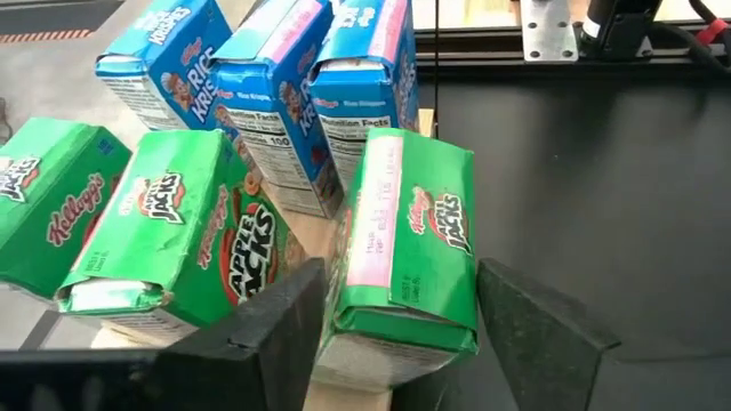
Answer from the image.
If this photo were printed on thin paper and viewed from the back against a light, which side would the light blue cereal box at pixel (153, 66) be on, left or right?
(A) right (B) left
A
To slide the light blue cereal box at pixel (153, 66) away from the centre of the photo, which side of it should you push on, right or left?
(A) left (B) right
B
